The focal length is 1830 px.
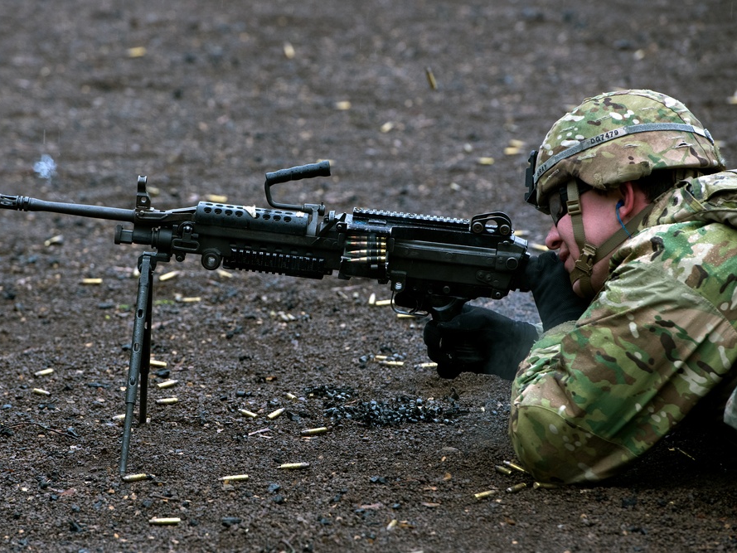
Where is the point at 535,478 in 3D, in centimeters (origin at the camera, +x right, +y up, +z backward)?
(74, -90, -811)

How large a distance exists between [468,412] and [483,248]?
120 cm

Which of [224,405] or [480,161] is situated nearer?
[224,405]

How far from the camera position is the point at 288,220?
8.96 meters

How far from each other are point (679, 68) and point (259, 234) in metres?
13.9

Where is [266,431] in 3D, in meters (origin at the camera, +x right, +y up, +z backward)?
(-0.54, -0.82, -9.67)

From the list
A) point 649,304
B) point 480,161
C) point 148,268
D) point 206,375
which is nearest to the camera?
point 649,304

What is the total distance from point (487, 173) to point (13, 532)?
35.3 feet

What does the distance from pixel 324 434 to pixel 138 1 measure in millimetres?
19882

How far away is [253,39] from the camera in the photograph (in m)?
25.4

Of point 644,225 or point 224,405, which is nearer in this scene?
point 644,225

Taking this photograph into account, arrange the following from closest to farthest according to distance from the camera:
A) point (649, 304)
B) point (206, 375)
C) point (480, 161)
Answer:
point (649, 304)
point (206, 375)
point (480, 161)

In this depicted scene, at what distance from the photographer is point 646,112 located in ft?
27.0

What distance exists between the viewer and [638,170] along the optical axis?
7.89m

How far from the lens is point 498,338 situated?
9.61 metres

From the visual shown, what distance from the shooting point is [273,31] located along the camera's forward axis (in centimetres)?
2593

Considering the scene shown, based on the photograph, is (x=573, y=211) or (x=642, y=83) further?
(x=642, y=83)

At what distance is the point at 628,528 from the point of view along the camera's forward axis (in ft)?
23.8

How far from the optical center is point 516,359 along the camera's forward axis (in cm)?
957

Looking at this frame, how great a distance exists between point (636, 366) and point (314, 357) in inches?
179

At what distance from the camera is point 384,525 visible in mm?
7586

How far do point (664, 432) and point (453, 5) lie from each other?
2059cm

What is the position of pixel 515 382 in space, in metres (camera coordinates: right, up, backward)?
(0.66, -0.47, -8.18)
